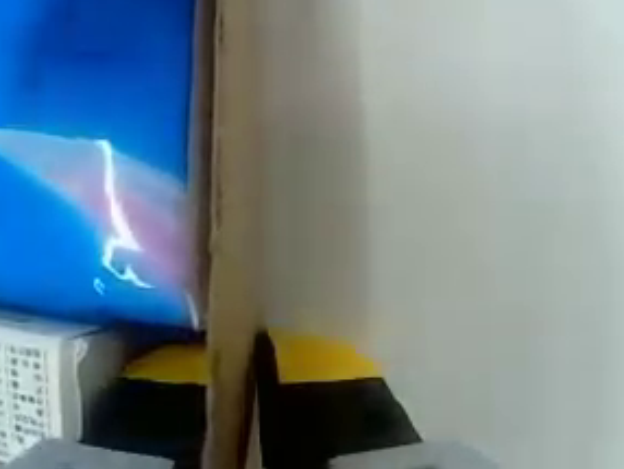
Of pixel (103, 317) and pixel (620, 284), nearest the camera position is pixel (103, 317).
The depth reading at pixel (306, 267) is 132 mm.
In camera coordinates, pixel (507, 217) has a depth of 133 mm.
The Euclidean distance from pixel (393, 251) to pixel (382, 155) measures 28 mm.
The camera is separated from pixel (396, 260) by 132 mm.
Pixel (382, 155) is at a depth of 135 mm.
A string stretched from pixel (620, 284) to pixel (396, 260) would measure 81 mm.
